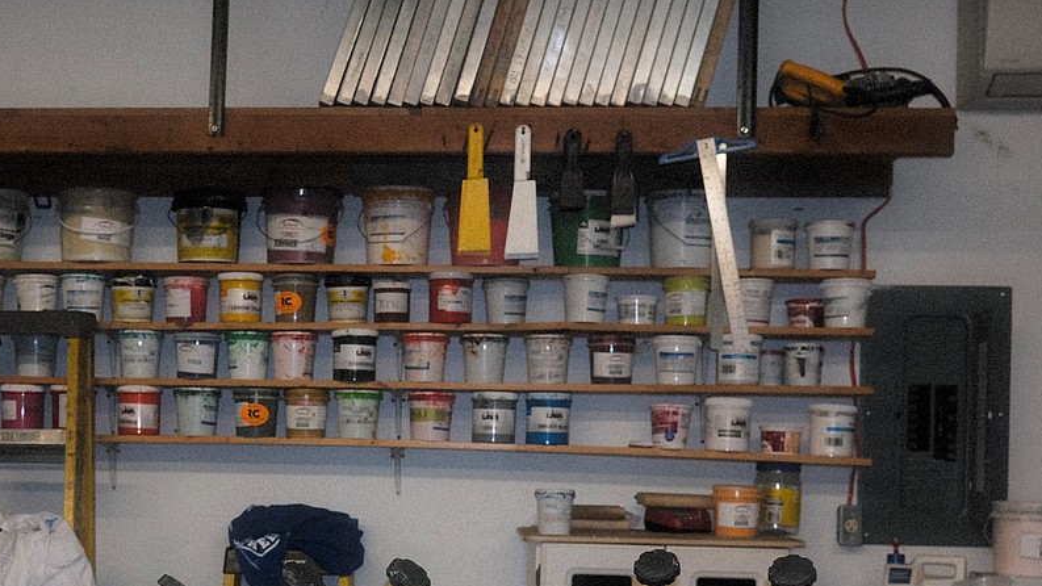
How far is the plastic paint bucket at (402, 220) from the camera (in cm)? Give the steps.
Endpoints: (397, 186), (397, 265)
Real size ~ 22.3 cm
Apparent size = 265 - 186 = 79 px
Focal length ~ 1350 px
Distance from the camera = focal length * real size / apparent size = 1350 * 22.3 / 79 = 381.1 cm
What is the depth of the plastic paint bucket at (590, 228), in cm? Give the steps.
Endpoints: (588, 191), (588, 266)
Real size ~ 21.4 cm
Apparent size = 266 - 191 = 75 px
Distance from the camera = focal length * real size / apparent size = 1350 * 21.4 / 75 = 385.2 cm
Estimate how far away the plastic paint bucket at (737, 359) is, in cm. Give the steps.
Endpoints: (732, 335), (732, 384)
Real size ~ 14.0 cm
Apparent size = 384 - 335 = 49 px
Distance from the camera = focal length * real size / apparent size = 1350 * 14.0 / 49 = 385.7 cm
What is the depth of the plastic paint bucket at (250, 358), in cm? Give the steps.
Endpoints: (247, 330), (247, 379)
Real size ~ 14.2 cm
Apparent size = 379 - 330 = 49 px
Distance from the camera = focal length * real size / apparent size = 1350 * 14.2 / 49 = 391.2 cm
